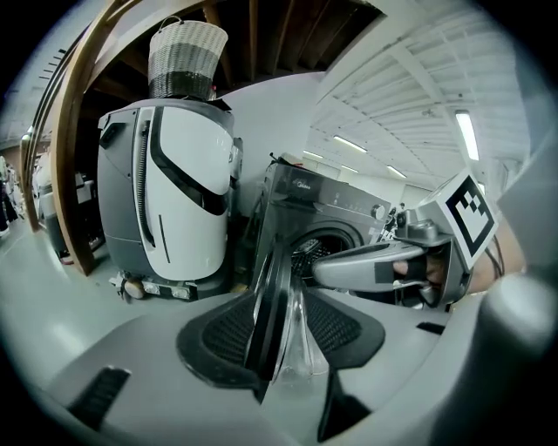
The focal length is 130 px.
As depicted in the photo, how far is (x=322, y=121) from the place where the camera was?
9.747 ft

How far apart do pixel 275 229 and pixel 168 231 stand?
0.46m

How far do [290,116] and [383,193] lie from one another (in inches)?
234.91

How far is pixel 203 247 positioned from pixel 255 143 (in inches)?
60.61

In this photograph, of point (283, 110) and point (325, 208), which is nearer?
point (325, 208)

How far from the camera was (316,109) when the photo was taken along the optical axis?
2.47 m

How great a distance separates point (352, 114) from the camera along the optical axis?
2.19m

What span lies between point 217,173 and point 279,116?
1563 mm

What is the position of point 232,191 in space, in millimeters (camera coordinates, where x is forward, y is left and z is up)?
(1262, 469, 336)

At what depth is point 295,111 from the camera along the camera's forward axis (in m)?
1.49

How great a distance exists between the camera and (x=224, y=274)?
2.465 feet

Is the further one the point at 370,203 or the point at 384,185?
the point at 384,185

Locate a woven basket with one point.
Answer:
(185,56)

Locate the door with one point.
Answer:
(266, 295)

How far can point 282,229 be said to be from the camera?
1.637 ft

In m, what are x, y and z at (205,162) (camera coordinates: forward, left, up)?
(0.466, 0.299, 0.253)

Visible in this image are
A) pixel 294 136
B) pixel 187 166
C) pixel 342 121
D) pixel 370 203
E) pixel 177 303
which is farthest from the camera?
pixel 342 121

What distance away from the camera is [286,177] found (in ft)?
1.40

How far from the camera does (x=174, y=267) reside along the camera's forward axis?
0.53 metres
